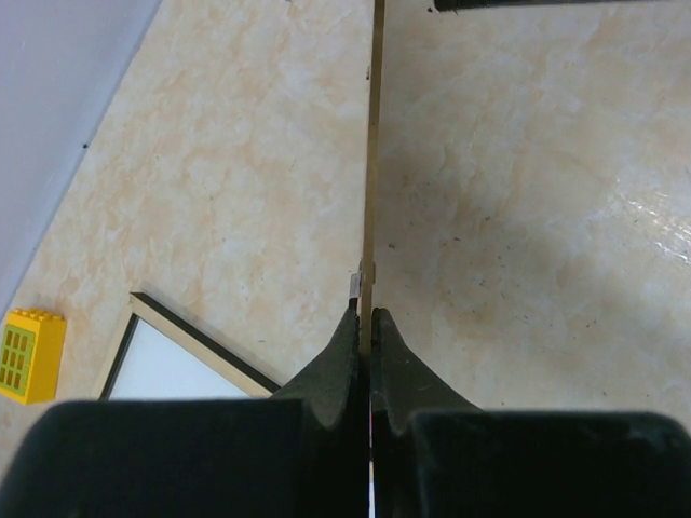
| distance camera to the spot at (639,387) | 0.31 m. |
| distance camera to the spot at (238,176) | 0.48 m. |
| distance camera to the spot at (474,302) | 0.36 m. |
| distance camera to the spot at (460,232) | 0.37 m. |
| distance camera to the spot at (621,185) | 0.32 m. |
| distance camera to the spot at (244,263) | 0.47 m. |
